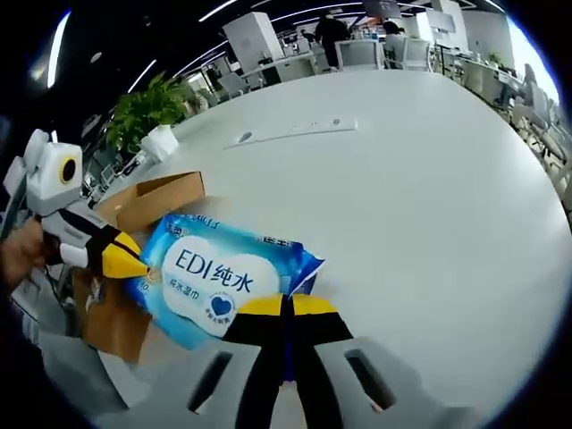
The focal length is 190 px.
Prompt: What distance separates the surface at column 288, row 152 from the surface at column 174, row 255? Reply in plain English.
Response: The surface at column 288, row 152 and the surface at column 174, row 255 are 23.3cm apart.

Prompt: What distance separates the surface at column 323, row 121 from the surface at column 350, row 118? Reply in plain English.
Response: The surface at column 323, row 121 and the surface at column 350, row 118 are 5.6cm apart.

Prompt: What distance separates the surface at column 231, row 275 from the surface at column 231, row 268? Reply in plain English.
Response: The surface at column 231, row 275 and the surface at column 231, row 268 are 0.6cm apart.

Prompt: If you measured from the camera, would the surface at column 231, row 275 or the surface at column 323, row 121 be closer? Reply in plain English.
Response: Comparing the surface at column 231, row 275 and the surface at column 323, row 121, the smaller distance from the camera belongs to the surface at column 231, row 275.

Prompt: what is the distance from camera to the surface at column 350, row 118 minus the distance to the surface at column 445, row 222
Reply in plain English.
Response: Measured from the camera, the surface at column 350, row 118 sits behind the surface at column 445, row 222 by 17.8cm.

